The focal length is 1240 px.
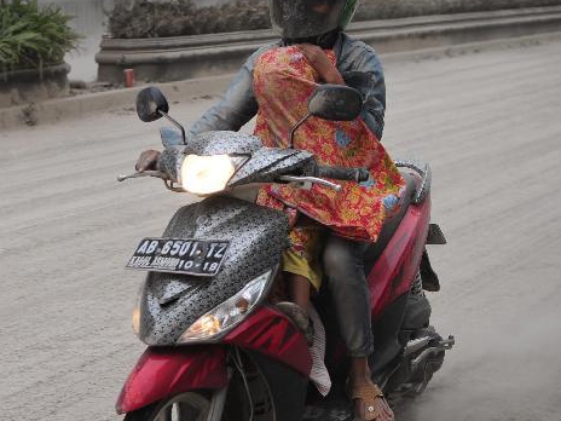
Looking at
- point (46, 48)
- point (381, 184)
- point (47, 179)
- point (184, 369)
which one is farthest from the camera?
point (46, 48)

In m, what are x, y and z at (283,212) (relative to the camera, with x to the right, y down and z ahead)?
(0.01, 0.01, 4.14)

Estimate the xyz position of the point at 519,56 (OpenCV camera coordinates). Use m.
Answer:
(4.15, -2.68, 21.75)

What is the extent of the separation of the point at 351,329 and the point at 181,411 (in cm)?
69

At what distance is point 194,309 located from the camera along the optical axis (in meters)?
3.80

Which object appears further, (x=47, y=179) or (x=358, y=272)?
(x=47, y=179)

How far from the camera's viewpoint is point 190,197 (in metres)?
9.42

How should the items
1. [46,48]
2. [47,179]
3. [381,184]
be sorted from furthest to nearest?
1. [46,48]
2. [47,179]
3. [381,184]

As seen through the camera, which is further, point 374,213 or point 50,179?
point 50,179

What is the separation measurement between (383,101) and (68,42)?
1069 cm

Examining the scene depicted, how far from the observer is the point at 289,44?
4591mm

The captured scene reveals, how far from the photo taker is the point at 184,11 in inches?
719

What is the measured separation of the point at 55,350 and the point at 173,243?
2.26m

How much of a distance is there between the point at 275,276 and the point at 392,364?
103 centimetres

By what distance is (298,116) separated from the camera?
440 cm

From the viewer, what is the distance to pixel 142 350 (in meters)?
6.05

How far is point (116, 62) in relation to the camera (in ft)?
55.2

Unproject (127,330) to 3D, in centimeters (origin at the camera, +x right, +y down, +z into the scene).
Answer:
(-79, 62, 634)

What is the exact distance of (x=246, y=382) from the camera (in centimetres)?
404

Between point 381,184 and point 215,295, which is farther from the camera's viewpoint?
point 381,184

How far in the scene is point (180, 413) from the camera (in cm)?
407

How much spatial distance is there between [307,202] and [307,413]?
0.77 meters

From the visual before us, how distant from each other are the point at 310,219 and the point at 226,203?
346 mm
